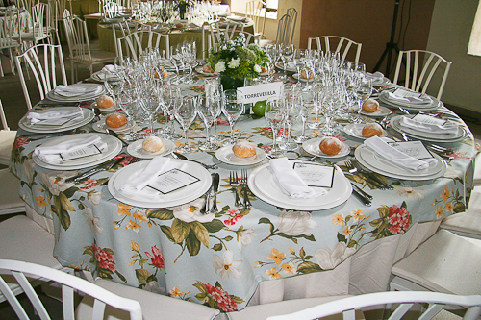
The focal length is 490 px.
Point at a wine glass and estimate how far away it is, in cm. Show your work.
Position in the image: (274, 122)
Edges: (274, 97), (275, 157)
Size in pixels = sqrt((275 - 274)^2 + (157 - 97)^2) = 60 px
Actual size: about 20.4 cm
Depth = focal length * actual size / size in pixels = 490 * 20.4 / 60 = 166.6 cm
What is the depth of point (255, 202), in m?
1.420
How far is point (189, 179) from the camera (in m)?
1.468
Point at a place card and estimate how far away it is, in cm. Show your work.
Position in the image: (172, 181)
Edges: (147, 185), (196, 177)
Size in pixels = sqrt((196 - 147)^2 + (185 - 177)^2) = 50 px
Actual size: about 14.7 cm
Depth = focal length * actual size / size in pixels = 490 * 14.7 / 50 = 144.1 cm
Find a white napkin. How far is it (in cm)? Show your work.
Position in the image: (397, 155)
Edges: (365, 141), (427, 167)
Size in pixels = sqrt((427 - 365)^2 + (167 - 141)^2) = 67 px
Actual size: about 21.7 cm
Depth = focal length * actual size / size in pixels = 490 * 21.7 / 67 = 158.7 cm
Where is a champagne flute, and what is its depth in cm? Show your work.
Position in the image: (186, 120)
Edges: (185, 153), (188, 97)
Size in pixels = sqrt((188 - 185)^2 + (153 - 97)^2) = 56 px
Actual size: about 19.2 cm
Depth = focal length * actual size / size in pixels = 490 * 19.2 / 56 = 168.0 cm
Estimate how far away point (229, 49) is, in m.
2.034
